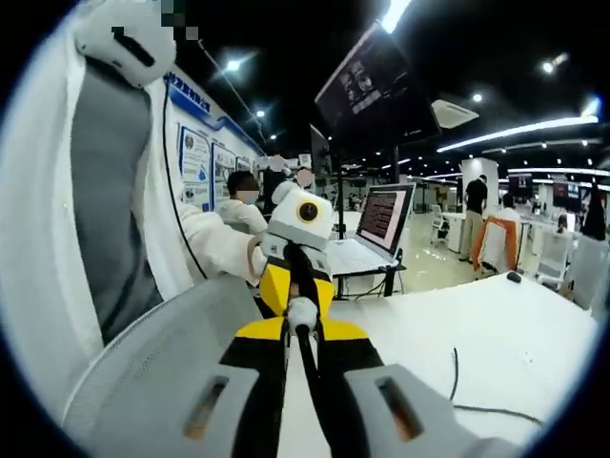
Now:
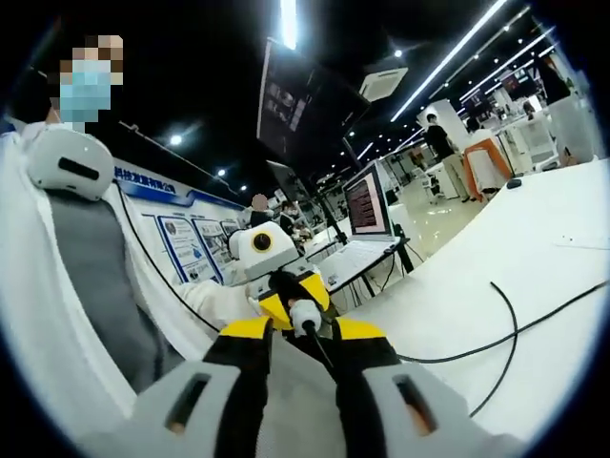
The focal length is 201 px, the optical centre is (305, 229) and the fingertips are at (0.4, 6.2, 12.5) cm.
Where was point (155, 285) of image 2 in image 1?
[160, 198]
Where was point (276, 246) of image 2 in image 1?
[317, 226]
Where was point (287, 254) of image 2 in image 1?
[319, 240]
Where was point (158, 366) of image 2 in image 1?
[127, 288]
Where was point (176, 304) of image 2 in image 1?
[172, 226]
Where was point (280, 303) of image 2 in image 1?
[288, 282]
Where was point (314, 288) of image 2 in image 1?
[323, 293]
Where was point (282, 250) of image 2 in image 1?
[320, 234]
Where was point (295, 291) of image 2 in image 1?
[306, 283]
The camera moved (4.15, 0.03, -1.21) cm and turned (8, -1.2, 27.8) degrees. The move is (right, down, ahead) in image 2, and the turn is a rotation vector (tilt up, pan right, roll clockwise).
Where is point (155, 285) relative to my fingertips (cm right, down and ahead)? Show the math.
In image 1: (160, 198)
Lens distortion: too large to triangulate
Estimated depth ≈ 23.8 cm
Right of the camera ≈ -23.1 cm
Down from the camera ≈ 8.7 cm
From the fingertips = (right, down, depth) − fingertips = (-23.1, 8.7, 23.8) − (0.4, 6.2, 12.5) = (-23.5, 2.5, 11.3) cm
Between the fingers? no
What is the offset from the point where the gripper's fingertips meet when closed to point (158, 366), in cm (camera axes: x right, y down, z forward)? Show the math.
In image 1: (127, 288)
Lens distortion: too large to triangulate
Estimated depth ≈ 15.5 cm
Right of the camera ≈ -18.4 cm
Down from the camera ≈ 17.3 cm
From the fingertips = (right, down, depth) − fingertips = (-18.4, 17.3, 15.5) − (0.4, 6.2, 12.5) = (-18.8, 11.1, 3.0) cm
Between the fingers? no
